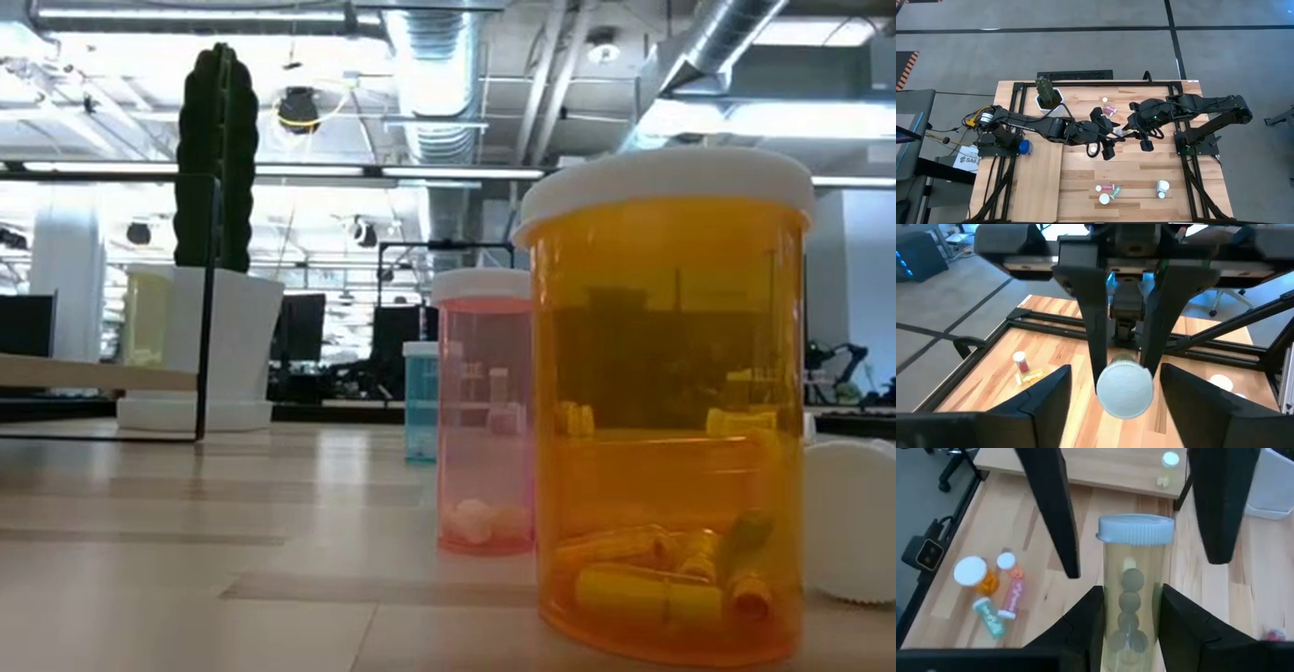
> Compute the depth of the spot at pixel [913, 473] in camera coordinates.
159.6 cm.
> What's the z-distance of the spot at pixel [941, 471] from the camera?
159.2 cm.
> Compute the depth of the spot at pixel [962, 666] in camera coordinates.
3.6 cm.
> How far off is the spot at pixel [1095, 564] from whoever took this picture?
43.9 cm.
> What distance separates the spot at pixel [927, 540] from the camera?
40.5 cm.
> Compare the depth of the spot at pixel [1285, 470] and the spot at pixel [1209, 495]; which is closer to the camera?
The spot at pixel [1209, 495].
